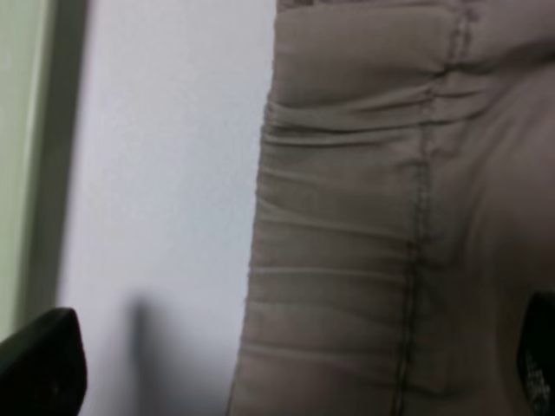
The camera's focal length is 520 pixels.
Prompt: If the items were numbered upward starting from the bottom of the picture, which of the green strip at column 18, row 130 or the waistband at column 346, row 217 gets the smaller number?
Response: The waistband

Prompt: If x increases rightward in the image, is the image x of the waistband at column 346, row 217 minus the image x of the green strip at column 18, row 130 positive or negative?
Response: Positive

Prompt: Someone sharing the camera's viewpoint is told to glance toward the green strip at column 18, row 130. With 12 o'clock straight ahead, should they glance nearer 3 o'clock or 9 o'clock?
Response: 9 o'clock

